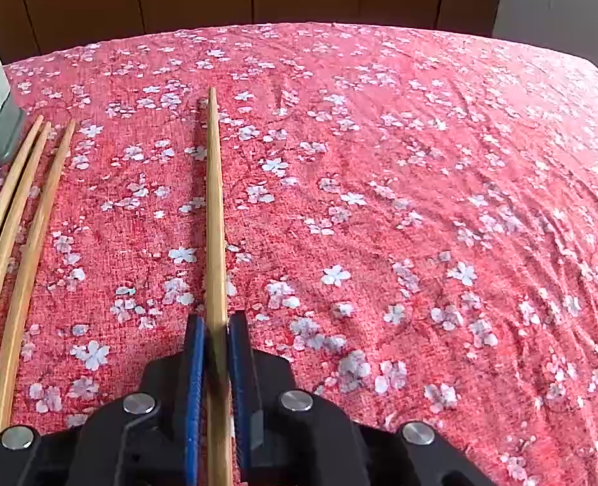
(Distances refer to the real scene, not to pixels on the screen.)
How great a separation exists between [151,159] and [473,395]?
0.18 metres

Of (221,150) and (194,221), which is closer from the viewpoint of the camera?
(194,221)

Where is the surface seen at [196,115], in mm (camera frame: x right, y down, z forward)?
(-56, -72, 209)

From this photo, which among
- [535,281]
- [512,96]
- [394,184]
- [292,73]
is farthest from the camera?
[512,96]

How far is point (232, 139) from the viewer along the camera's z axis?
19.8 cm

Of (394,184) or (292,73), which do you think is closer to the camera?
(394,184)

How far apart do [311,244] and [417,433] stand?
0.10 metres

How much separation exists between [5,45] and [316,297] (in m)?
1.43

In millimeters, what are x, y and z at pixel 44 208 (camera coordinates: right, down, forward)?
(-113, -15, 149)

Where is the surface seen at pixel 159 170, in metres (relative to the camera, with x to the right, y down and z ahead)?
(-0.066, -0.035, 0.178)

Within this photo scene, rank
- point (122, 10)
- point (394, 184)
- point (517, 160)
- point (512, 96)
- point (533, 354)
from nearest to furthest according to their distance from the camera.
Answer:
1. point (533, 354)
2. point (394, 184)
3. point (517, 160)
4. point (512, 96)
5. point (122, 10)

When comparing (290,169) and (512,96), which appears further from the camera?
(512,96)

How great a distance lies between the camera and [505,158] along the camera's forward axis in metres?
0.22

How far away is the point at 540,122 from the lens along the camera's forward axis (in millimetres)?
255

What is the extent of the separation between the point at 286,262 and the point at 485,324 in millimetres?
85

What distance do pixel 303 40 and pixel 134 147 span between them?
0.17 metres

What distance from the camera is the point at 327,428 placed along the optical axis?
0.240 ft

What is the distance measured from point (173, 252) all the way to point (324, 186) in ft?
0.25

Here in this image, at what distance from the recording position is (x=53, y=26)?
96.9 centimetres

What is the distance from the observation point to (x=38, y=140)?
178 millimetres

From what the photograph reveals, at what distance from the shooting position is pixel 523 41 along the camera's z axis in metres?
1.40

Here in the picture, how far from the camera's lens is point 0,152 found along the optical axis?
0.555 feet

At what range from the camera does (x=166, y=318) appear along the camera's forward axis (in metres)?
0.13
